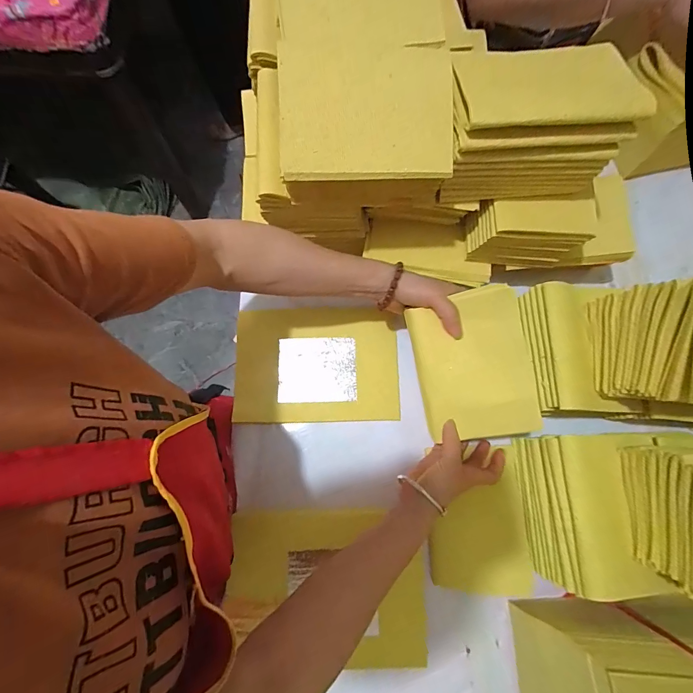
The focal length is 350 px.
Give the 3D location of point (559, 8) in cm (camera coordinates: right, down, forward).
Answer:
(29.5, -46.8, 48.0)

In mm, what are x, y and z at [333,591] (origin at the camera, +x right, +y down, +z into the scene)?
(-11, 224, 317)

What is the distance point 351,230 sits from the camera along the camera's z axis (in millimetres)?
451

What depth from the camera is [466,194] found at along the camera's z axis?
384 mm

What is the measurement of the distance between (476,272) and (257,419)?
0.352 m

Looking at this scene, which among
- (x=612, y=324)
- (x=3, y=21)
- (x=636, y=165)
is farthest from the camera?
(x=3, y=21)

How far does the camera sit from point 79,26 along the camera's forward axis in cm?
78.0

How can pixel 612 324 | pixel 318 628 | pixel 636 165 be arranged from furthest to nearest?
pixel 636 165, pixel 612 324, pixel 318 628

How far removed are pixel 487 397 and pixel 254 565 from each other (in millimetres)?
331

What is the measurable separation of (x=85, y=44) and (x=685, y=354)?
4.217 feet

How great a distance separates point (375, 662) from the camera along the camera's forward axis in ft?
1.346

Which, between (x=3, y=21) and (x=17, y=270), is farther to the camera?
(x=3, y=21)

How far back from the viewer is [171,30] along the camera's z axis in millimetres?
1303

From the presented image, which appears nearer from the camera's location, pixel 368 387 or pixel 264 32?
pixel 368 387

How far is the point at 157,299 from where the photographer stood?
287 millimetres

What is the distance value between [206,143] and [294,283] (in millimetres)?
1822

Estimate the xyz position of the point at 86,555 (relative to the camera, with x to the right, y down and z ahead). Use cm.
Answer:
(-13.2, 10.6, 17.6)

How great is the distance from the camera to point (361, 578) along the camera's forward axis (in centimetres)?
32.5

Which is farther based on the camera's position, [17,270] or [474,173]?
[474,173]

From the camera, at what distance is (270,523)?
0.431m

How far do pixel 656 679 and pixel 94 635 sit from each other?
41.0 cm

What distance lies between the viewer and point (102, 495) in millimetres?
183

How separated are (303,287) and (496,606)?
0.456 metres
